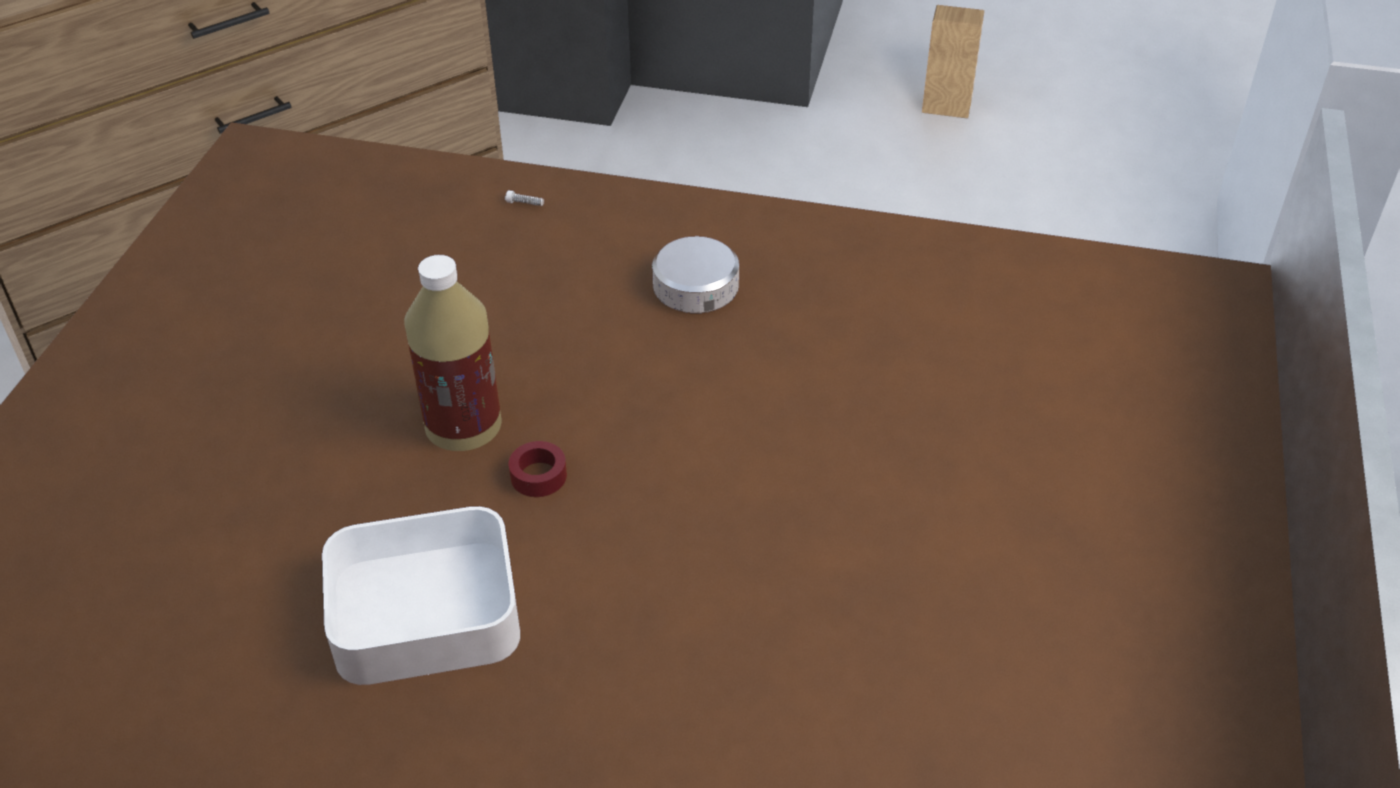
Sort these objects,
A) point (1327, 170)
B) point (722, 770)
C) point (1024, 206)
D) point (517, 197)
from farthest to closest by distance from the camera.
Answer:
point (1024, 206) → point (517, 197) → point (1327, 170) → point (722, 770)

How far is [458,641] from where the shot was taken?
1119mm

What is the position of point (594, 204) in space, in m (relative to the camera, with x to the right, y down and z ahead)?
(-0.113, -0.202, 1.568)

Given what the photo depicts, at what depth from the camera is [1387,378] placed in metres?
2.69

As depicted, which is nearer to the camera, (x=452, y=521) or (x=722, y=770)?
(x=722, y=770)

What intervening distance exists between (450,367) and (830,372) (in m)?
0.36

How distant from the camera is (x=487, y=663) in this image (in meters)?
1.15

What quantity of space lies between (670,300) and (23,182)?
4.002 ft

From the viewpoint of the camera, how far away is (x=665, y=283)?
1.43m

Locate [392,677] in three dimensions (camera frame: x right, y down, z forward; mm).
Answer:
(-237, 219, 1133)

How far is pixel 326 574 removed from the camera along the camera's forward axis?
115.2 cm

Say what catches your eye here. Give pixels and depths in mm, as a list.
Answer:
- tray (419,595): 1190 mm

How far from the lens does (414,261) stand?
1501 millimetres

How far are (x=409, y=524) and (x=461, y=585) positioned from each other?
0.07 metres

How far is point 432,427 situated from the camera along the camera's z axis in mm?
1299

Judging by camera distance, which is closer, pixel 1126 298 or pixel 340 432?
pixel 340 432

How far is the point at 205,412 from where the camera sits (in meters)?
1.35

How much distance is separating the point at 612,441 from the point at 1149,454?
0.48m
